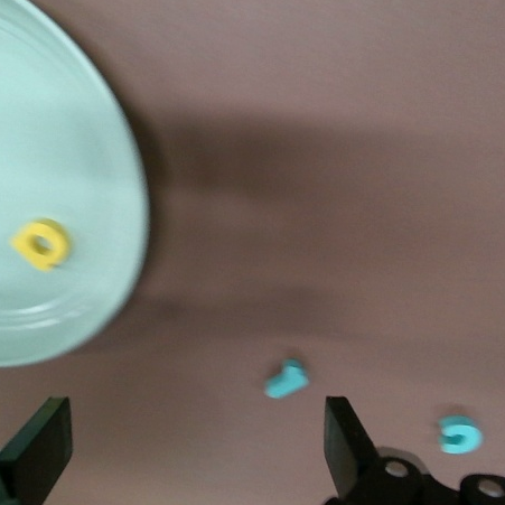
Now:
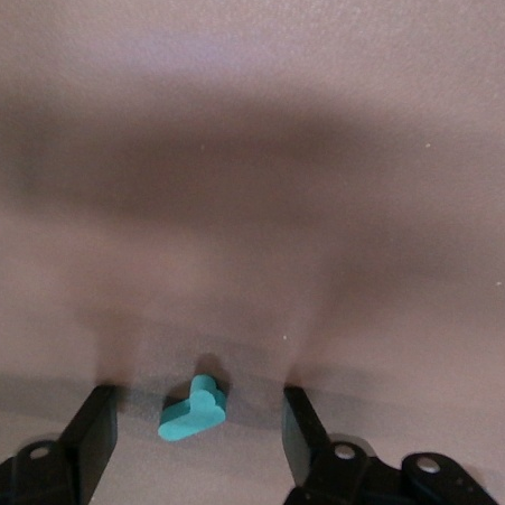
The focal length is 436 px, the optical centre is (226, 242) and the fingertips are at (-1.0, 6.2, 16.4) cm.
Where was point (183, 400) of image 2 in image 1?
[278, 373]
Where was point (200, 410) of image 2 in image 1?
[291, 379]
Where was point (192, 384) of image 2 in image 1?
[283, 364]
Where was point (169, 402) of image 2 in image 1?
[269, 375]
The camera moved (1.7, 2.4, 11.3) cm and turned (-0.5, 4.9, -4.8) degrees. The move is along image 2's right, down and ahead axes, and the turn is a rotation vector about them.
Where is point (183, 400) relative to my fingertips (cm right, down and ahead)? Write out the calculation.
In image 1: (278, 373)
Lens distortion: small
With the camera's turn undone = (278, 373) rotated by (0.5, -4.9, 4.8) degrees = (230, 370)
Shift in x = 230 - 183 = 47 px
Pixels from centre = 230 - 226 = 4 px
Depth = (focal length × move right - pixels from centre × move ahead) / shift = (436 × 1.7 - 4 × 11.3) / 47 = (741.2 - 45.2) / 47 = 696 / 47 = 14.8 cm
Right of the camera = (x - centre x) × depth / focal length = (183 - 226) × 14.8 / 436 = -1.5 cm
Down from the camera = (y - centre y) × depth / focal length = (400 - 242) × 14.8 / 436 = 5.4 cm
From the fingertips = (right, down, depth) - fingertips = (-1.5, 5.4, 14.8) - (-1.0, 6.2, 16.4) = (-0.5, -0.8, -1.6) cm
Is that point where the fingertips would close? yes
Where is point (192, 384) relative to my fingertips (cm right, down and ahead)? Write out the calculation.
In image 1: (283, 364)
Lens distortion: small
With the camera's turn undone = (283, 364) rotated by (0.5, -4.9, 4.8) degrees = (235, 362)
Shift in x = 235 - 192 = 43 px
Pixels from centre = 235 - 226 = 9 px
Depth = (focal length × move right - pixels from centre × move ahead) / shift = (436 × 1.7 - 9 × 11.3) / 43 = (741.2 - 101.7) / 43 = 639.5 / 43 = 14.9 cm
Right of the camera = (x - centre x) × depth / focal length = (192 - 226) × 14.9 / 436 = -1.2 cm
Down from the camera = (y - centre y) × depth / focal length = (384 - 242) × 14.9 / 436 = 4.9 cm
From the fingertips = (right, down, depth) - fingertips = (-1.2, 4.9, 14.9) - (-1.0, 6.2, 16.4) = (-0.2, -1.3, -1.5) cm
Is that point where the fingertips would close? maybe
